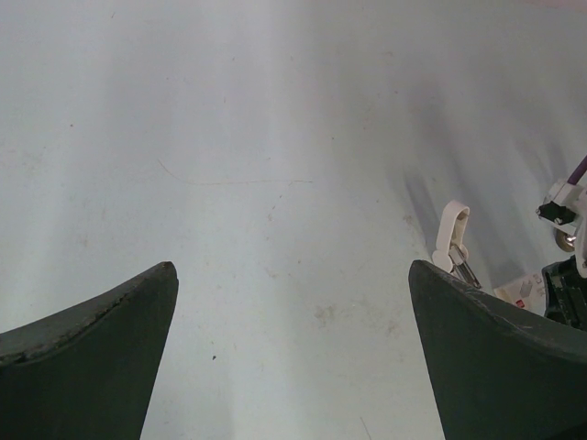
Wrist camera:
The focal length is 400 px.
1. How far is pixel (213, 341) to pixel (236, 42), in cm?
Around 36.2 cm
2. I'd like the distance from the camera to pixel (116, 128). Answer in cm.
Around 40.8 cm
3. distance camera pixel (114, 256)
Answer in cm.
Around 35.5 cm
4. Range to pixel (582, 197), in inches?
Around 12.5 in
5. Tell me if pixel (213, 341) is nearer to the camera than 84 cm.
Yes
